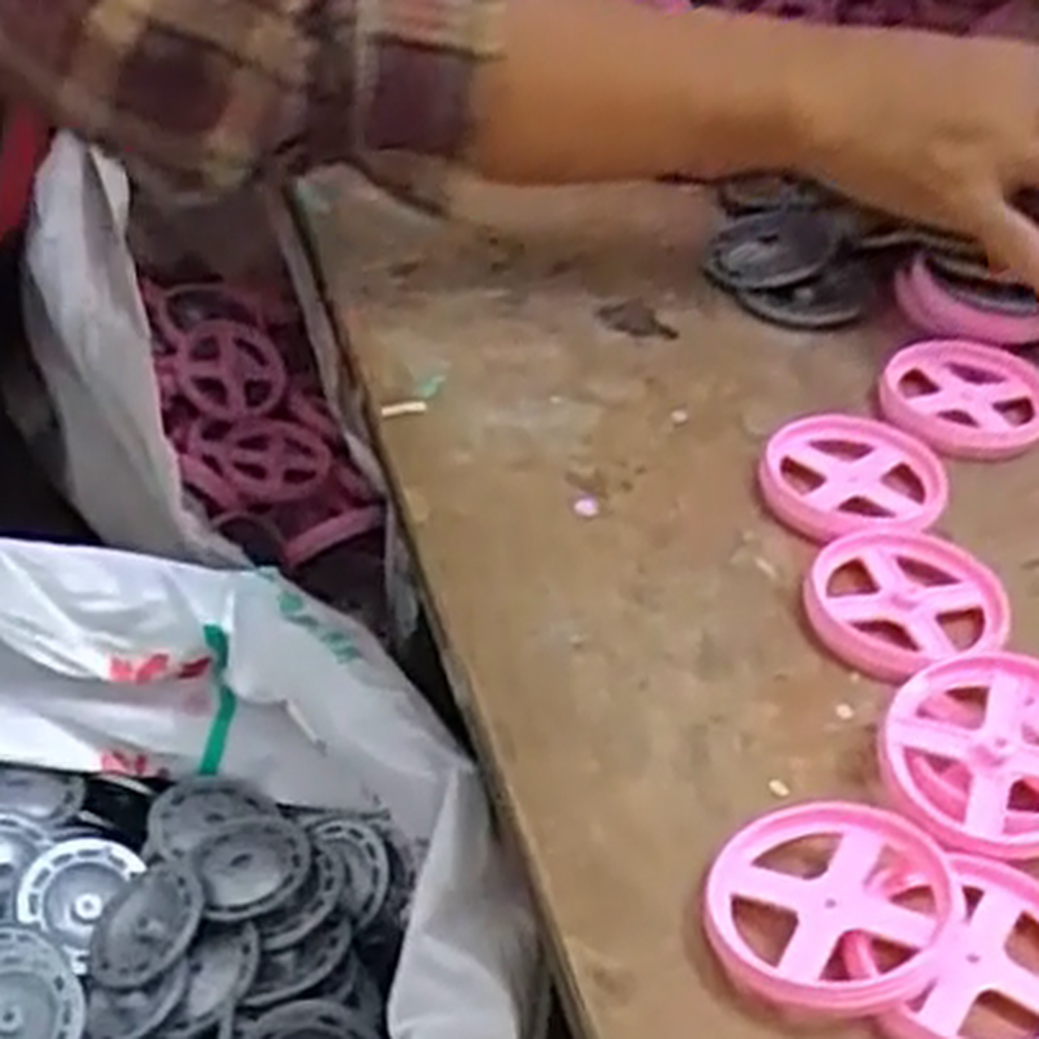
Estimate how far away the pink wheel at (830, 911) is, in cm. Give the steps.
Edges: (700, 911), (961, 911)
True size: about 6.9 cm
Apparent size = 961 - 700 = 261 px
Focal length: about 1520 px
Distance = focal length * true size / apparent size = 1520 * 6.9 / 261 = 40.2 cm
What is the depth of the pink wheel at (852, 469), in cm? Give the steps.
Edges: (756, 477), (947, 477)
True size: about 6.8 cm
Apparent size = 947 - 756 = 191 px
Distance = focal length * true size / apparent size = 1520 * 6.8 / 191 = 54.1 cm
